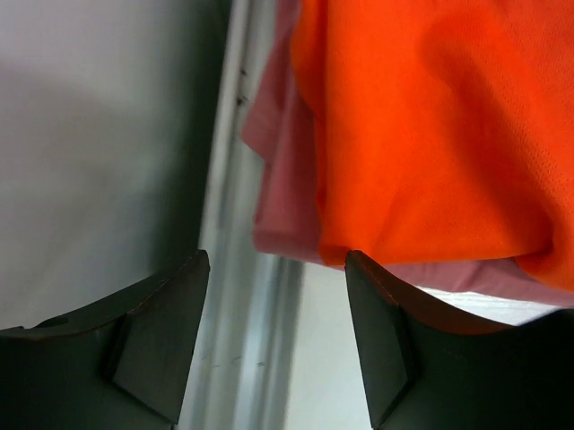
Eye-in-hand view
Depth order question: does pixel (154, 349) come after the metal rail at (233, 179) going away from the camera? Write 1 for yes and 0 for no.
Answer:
0
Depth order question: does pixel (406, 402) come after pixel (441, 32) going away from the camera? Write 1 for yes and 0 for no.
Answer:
0
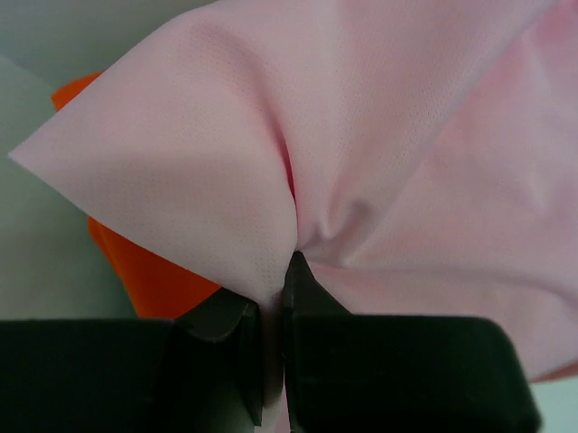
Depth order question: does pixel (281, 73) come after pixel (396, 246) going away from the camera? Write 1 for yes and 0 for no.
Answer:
0
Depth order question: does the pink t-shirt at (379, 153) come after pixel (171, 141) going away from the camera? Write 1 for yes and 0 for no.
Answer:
1
